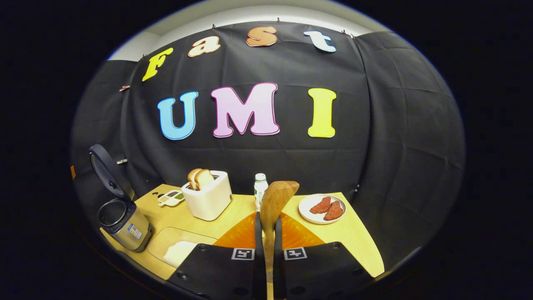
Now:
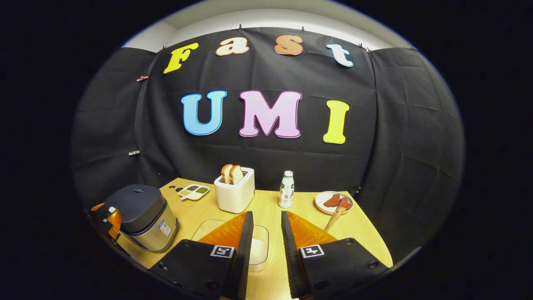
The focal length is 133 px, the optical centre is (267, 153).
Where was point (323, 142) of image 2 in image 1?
[309, 136]
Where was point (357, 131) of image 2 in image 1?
[348, 121]
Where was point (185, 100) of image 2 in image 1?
[161, 105]
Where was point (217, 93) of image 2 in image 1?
[189, 95]
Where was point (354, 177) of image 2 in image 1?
[350, 174]
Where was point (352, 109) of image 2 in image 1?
[339, 97]
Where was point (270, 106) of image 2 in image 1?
[243, 102]
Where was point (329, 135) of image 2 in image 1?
[314, 128]
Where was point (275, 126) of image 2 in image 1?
[251, 123]
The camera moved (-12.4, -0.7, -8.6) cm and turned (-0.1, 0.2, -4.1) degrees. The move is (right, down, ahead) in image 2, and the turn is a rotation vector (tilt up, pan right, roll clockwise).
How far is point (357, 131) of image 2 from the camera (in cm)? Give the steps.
Same point in image 1: (348, 121)
Lens distortion: too large to triangulate
Depth by eye ≈ 74.0 cm
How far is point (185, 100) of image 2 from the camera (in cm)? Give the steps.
Same point in image 1: (161, 105)
Lens distortion: too large to triangulate
Depth by eye ≈ 69.6 cm
